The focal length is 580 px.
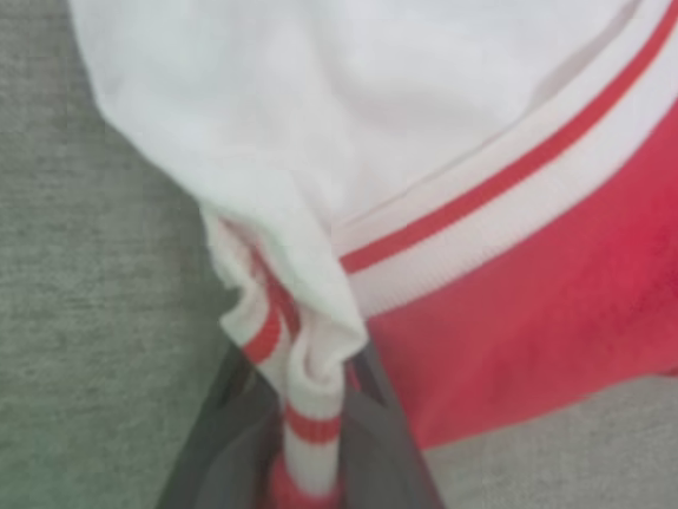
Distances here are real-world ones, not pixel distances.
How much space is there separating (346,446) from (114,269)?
2.06 inches

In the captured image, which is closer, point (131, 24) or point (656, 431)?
point (131, 24)

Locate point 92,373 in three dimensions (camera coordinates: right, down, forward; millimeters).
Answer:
(-42, 20, 97)

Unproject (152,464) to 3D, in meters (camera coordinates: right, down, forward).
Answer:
(-0.033, 0.037, 0.101)

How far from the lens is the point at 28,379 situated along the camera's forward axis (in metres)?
0.093

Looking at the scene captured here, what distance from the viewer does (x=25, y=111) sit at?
0.308 feet

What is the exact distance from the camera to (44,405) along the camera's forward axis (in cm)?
9.4

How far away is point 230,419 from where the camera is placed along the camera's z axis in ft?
0.239

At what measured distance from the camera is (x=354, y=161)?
9.5cm

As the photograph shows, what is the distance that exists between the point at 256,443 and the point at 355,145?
0.163 ft

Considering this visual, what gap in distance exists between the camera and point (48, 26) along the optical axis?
9.6cm

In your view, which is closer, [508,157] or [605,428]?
[508,157]

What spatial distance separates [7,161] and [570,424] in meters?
0.135

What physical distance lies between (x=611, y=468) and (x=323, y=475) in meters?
0.110

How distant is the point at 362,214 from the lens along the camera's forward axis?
0.315ft

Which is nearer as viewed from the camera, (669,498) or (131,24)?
(131,24)

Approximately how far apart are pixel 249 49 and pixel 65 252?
4.5 cm

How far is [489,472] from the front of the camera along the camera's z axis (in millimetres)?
133

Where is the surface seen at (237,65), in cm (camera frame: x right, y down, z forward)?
(-1.5, -2.8, 8.7)

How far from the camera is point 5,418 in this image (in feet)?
0.300
